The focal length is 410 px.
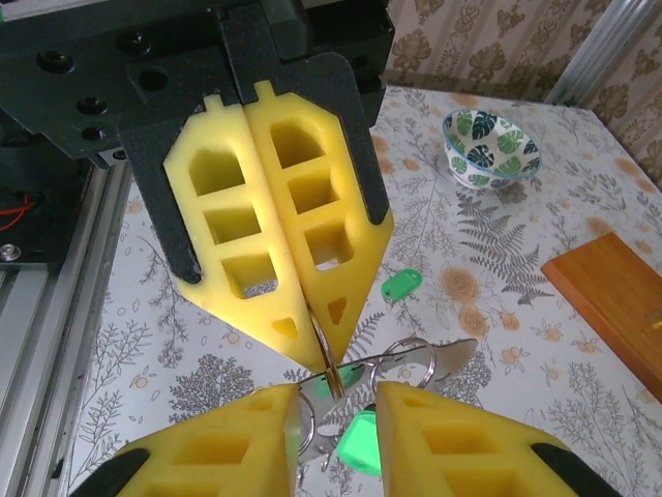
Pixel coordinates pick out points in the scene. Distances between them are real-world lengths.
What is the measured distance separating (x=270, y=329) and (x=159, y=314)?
0.269 metres

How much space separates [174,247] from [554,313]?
41.4 cm

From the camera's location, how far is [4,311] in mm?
303

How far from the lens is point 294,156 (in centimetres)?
9.7

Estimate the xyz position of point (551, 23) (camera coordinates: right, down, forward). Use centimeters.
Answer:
(35.7, -36.8, 65.4)

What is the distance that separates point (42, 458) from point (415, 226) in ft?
1.209

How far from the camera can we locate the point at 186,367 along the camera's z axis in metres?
0.303

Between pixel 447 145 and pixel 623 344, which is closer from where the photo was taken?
pixel 623 344

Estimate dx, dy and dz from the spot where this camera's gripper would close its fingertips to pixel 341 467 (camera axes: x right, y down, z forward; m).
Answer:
(0.004, 0.118, 0.188)

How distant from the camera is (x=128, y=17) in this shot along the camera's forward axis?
8.2cm

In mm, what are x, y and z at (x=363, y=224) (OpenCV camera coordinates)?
(7, -5, 93)

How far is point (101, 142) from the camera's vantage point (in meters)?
0.111

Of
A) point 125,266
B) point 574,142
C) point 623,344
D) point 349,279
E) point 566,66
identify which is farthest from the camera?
point 566,66

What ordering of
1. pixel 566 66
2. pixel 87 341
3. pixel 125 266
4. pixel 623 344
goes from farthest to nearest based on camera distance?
pixel 566 66
pixel 623 344
pixel 125 266
pixel 87 341

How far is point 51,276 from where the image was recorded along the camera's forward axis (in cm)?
32.7

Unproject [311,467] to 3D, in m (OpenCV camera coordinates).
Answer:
(-0.015, 0.152, 0.279)

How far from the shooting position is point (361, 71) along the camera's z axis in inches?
5.05

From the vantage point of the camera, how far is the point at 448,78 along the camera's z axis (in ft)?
2.329

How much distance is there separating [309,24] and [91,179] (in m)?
0.380

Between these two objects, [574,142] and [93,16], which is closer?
[93,16]

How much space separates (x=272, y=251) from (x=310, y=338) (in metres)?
0.021

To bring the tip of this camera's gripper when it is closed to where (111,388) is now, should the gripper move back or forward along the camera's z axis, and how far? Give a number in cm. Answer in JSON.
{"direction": "forward", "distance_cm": 19.0}

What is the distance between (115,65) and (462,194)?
0.451 meters

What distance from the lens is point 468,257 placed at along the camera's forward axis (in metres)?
0.428

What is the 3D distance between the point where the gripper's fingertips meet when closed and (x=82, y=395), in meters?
0.266

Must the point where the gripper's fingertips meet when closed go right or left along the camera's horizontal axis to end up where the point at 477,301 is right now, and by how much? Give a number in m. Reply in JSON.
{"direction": "right", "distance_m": 0.139}
